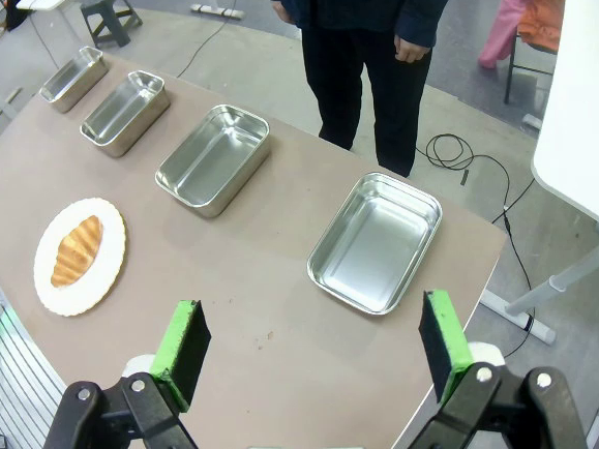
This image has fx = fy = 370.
From the camera's point of view, is pixel <274, 312> more than 30 centimetres away?
=> yes
What is the distance between the camera and pixel <95, 280> (cm)? Digits only.
=> 55.5
Which one is less deep in the scene, pixel <313, 141> or pixel <526, 357>?
=> pixel <313, 141>
